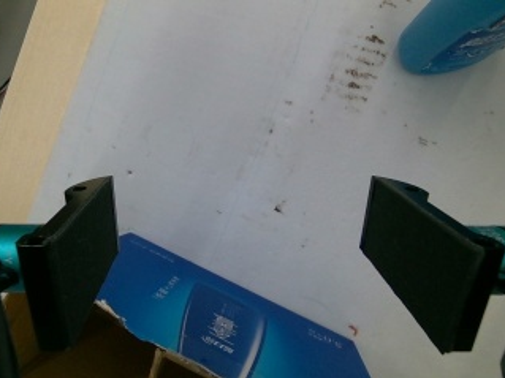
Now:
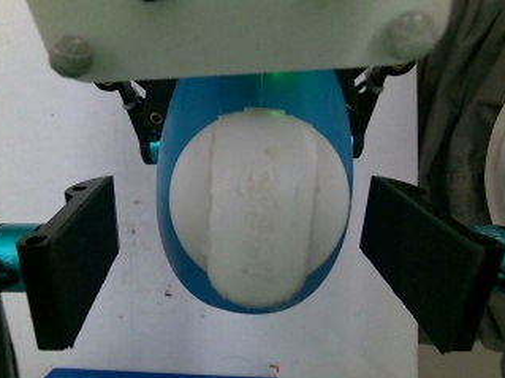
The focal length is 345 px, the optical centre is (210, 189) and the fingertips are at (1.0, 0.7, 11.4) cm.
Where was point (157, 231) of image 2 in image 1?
[295, 141]
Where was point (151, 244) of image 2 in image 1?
[283, 151]
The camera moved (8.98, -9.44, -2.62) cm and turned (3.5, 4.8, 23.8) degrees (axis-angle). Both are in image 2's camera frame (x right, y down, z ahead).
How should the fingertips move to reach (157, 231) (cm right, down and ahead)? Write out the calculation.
Match in image 1: (295, 141)
Lens distortion: small
Without the rotation = (295, 141) rotated by (-3.5, -4.8, -23.8) degrees = (244, 139)
Shift in y = 139 - 231 = -92 px
Pixels from centre = 139 - 189 = -50 px
Depth = (focal length * move down - pixels from centre * move ahead) / shift = (345 * (-9.44) - (-50) * (-2.62)) / (-92) = (-3256.8 - 131) / (-92) = -3387.8 / (-92) = 36.8 cm
Right of the camera = (x - centre x) * depth / focal length = (157 - 210) * 36.8 / 345 = -5.7 cm
Down from the camera = (y - centre y) * depth / focal length = (231 - 189) * 36.8 / 345 = 4.5 cm
Offset = (right, down, depth) - fingertips = (-5.7, 4.5, 36.8) - (1.0, 0.7, 11.4) = (-6.7, 3.8, 25.4) cm
If I closed now, would that point be between the fingertips? no
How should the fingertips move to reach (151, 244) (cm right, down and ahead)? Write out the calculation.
Match in image 1: (283, 151)
Lens distortion: small
Without the rotation = (283, 151) rotated by (-3.5, -4.8, -23.8) degrees = (237, 152)
Shift in y = 152 - 244 = -92 px
Pixels from centre = 152 - 189 = -37 px
Depth = (focal length * move down - pixels from centre * move ahead) / shift = (345 * (-9.44) - (-37) * (-2.62)) / (-92) = (-3256.8 - 96.94) / (-92) = -3353.74 / (-92) = 36.5 cm
Right of the camera = (x - centre x) * depth / focal length = (151 - 210) * 36.5 / 345 = -6.2 cm
Down from the camera = (y - centre y) * depth / focal length = (244 - 189) * 36.5 / 345 = 5.8 cm
Offset = (right, down, depth) - fingertips = (-6.2, 5.8, 36.5) - (1.0, 0.7, 11.4) = (-7.2, 5.1, 25.1) cm
If I closed now, would that point be between the fingertips? no
